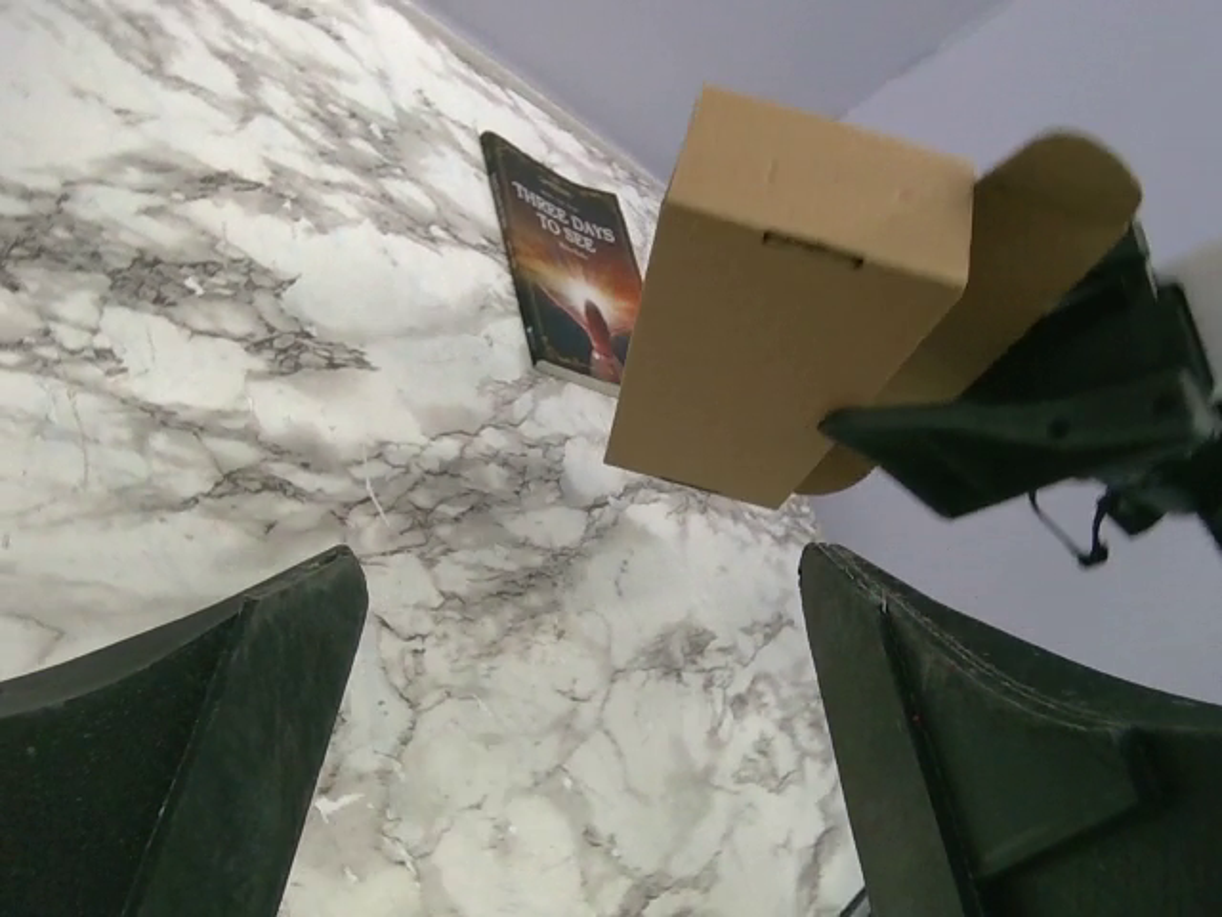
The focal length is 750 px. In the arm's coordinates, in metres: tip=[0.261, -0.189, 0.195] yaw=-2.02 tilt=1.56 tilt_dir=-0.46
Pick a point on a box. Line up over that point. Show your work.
Box: at (837, 266)
Where the gripper would land: (163, 760)
Error right in the image ≈ 0.052 m
Error up in the image ≈ 0.105 m
Image right, in the arm's axes = (cos(yaw), sin(yaw)) = (cos(-2.02), sin(-2.02)) = (-0.434, -0.901)
Image up, in the arm's axes = (-sin(yaw), cos(yaw)) = (0.901, -0.434)
Move = error right × image right + error up × image up = 0.052 × (-0.434, -0.901) + 0.105 × (0.901, -0.434) = (0.072, -0.092) m
New position = tip + move = (0.261, -0.189) + (0.072, -0.092) = (0.333, -0.281) m
Length of the move = √(0.072² + (-0.092)²) = 0.117 m
Lined up to begin with (within 0.02 m)? 0.117 ≥ 0.02, so no
